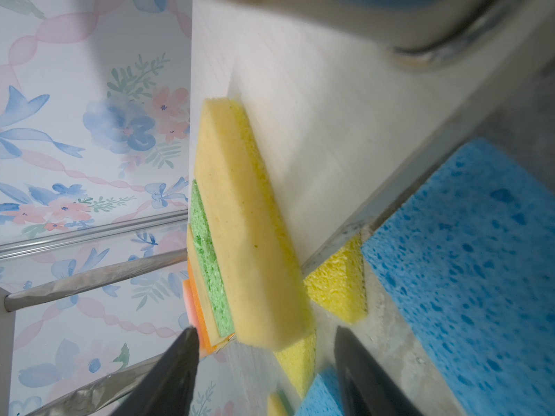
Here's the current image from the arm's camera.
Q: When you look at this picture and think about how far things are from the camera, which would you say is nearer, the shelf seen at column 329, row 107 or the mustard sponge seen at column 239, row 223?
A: The shelf
